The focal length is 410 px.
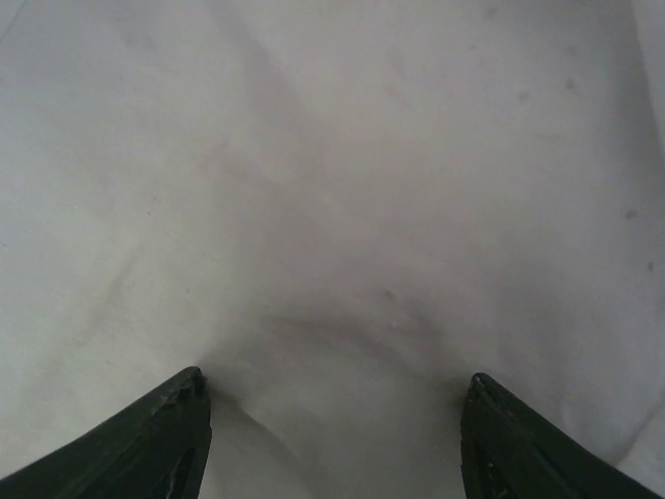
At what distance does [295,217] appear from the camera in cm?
10.1

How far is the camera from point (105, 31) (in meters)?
0.107

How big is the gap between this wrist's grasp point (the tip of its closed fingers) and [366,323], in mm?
16

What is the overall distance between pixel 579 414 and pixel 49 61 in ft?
0.525

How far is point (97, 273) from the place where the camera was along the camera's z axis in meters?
0.101

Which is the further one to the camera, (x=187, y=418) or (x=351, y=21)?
(x=351, y=21)

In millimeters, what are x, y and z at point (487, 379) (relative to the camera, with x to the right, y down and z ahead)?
(34, 29, 88)

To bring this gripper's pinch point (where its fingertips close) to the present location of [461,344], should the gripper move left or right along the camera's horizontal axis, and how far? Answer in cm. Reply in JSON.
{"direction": "right", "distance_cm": 2.9}

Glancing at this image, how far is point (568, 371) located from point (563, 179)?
4.6 cm

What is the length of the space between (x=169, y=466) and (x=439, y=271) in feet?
0.232

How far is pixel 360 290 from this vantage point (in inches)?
3.88

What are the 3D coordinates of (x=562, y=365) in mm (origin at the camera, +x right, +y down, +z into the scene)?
(54, 28, 95)

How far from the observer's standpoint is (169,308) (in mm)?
99

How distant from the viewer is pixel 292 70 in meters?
0.104

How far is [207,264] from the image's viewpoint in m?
0.100

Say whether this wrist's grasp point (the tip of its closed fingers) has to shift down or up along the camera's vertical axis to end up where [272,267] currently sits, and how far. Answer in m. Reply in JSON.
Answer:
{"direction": "up", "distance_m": 0.028}

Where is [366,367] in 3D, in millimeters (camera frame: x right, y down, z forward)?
(8, 29, 97)

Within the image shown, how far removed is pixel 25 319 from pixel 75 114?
0.054 metres

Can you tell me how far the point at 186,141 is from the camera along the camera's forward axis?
0.103 meters

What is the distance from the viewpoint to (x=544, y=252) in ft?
0.321

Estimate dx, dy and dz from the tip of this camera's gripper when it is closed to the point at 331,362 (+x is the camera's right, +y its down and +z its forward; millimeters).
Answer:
(-2, -5, 1)

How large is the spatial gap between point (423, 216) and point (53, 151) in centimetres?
9.6

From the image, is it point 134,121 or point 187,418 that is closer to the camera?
point 187,418

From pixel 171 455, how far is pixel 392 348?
0.052m
